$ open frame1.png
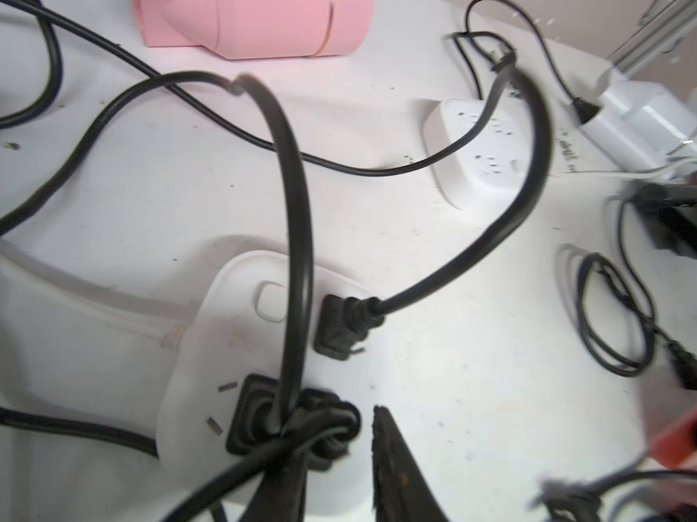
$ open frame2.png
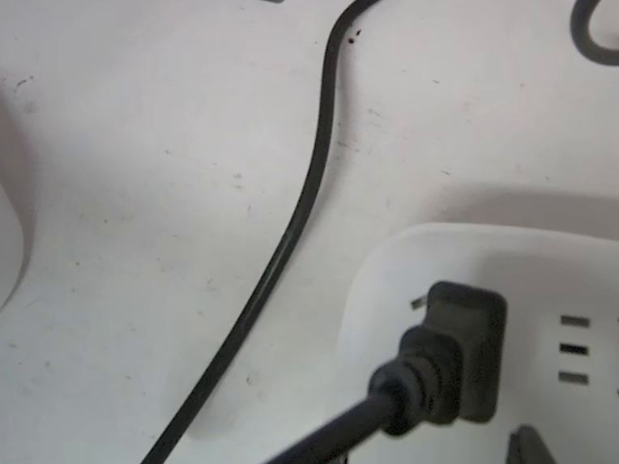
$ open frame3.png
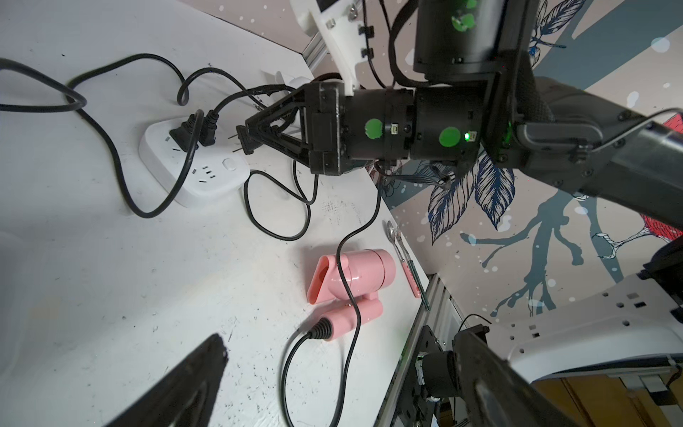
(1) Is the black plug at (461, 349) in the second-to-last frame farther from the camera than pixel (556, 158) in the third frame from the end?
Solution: No
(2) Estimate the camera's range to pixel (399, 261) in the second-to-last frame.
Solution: About 5.9 inches
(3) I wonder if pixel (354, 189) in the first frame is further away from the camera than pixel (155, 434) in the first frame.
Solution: Yes
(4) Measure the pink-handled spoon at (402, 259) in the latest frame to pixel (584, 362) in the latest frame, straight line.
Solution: About 13.2 inches
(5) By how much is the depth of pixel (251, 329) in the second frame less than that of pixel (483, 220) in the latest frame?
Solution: 16.2 inches
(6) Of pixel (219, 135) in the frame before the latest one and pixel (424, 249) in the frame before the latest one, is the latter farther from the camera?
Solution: No
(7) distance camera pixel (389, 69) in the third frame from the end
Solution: About 11.3 inches
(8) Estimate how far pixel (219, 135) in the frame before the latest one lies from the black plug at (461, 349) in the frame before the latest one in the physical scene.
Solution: About 4.8 inches
